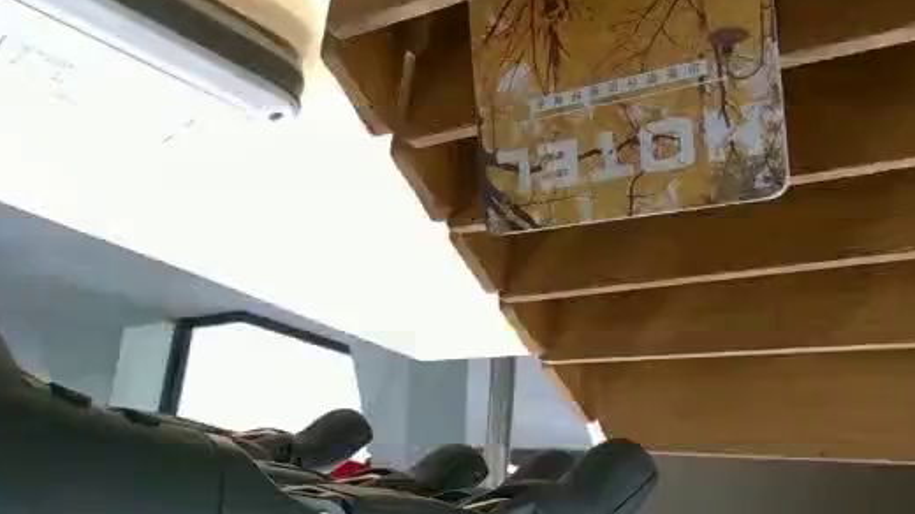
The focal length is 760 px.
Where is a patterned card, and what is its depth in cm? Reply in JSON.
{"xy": [625, 46], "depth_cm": 12.6}
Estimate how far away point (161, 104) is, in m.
0.271
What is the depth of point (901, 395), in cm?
17.5
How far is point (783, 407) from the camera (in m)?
0.188
